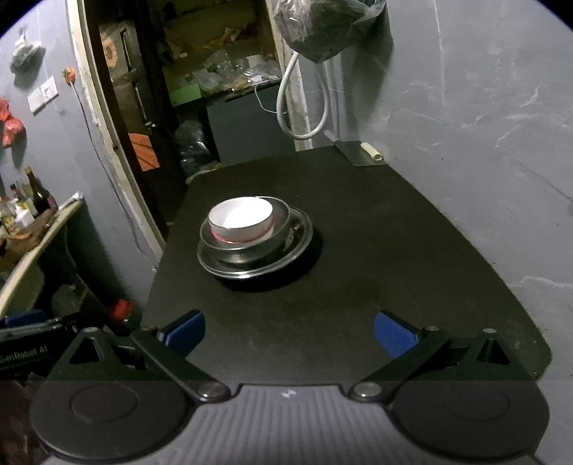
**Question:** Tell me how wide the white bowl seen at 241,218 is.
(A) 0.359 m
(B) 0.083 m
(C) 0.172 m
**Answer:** B

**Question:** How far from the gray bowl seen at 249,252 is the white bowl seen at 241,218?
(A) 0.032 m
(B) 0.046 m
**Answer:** B

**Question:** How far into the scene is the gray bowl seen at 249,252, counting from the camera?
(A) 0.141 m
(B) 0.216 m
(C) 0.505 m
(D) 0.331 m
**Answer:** D

